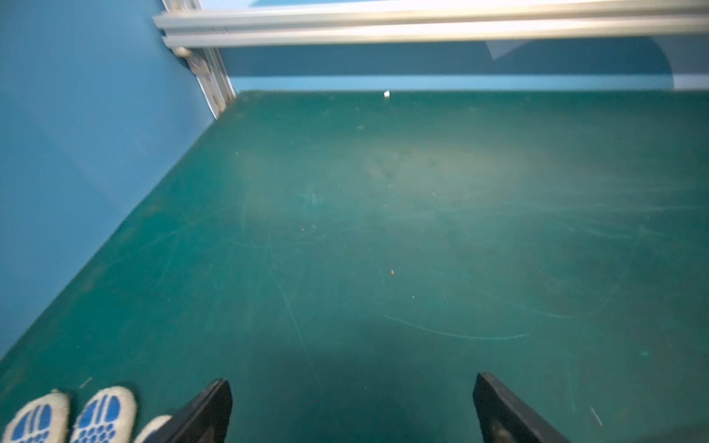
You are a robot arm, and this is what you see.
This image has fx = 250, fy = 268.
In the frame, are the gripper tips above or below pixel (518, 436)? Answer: Above.
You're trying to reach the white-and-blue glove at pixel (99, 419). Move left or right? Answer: Left.
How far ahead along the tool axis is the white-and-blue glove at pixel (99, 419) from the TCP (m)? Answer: Roughly 0.015 metres.
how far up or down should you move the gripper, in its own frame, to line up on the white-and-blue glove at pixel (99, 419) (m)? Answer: 0.052 metres down.
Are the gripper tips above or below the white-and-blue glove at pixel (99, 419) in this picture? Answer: Above.
